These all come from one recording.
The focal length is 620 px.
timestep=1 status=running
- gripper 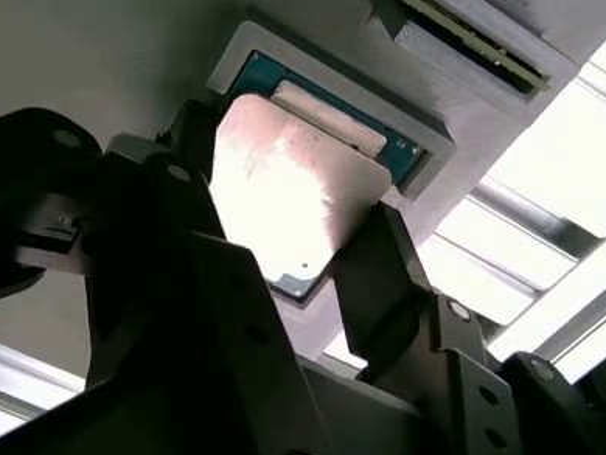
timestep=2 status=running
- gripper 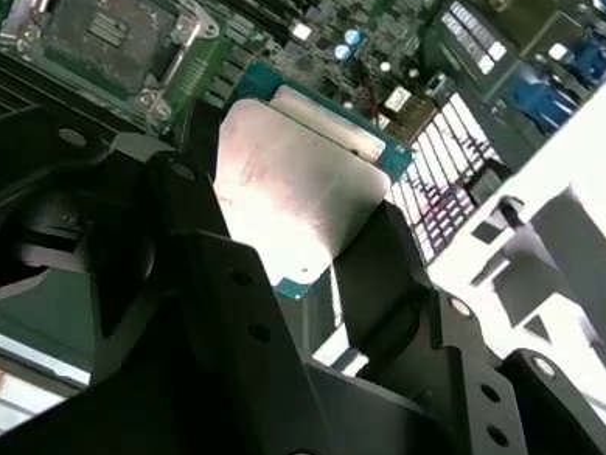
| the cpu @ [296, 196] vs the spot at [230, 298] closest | the spot at [230, 298] |
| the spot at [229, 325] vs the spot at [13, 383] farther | the spot at [13, 383] |
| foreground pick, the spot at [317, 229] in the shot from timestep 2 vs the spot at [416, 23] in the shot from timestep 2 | the spot at [317, 229] in the shot from timestep 2 |
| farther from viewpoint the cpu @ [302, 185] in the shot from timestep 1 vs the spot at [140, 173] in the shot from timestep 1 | the cpu @ [302, 185] in the shot from timestep 1 |
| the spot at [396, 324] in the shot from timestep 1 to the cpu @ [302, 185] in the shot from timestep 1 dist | 3.9 cm |
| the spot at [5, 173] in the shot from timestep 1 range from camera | 9.2 cm |
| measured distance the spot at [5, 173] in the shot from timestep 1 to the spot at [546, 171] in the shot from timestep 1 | 13.7 cm |
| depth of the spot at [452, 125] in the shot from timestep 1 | 15.6 cm |
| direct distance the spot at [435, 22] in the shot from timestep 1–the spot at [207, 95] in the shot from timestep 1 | 5.7 cm |
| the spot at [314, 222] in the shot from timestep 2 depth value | 15.4 cm |
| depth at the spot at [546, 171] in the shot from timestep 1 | 17.2 cm |
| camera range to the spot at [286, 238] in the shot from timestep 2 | 15.6 cm |
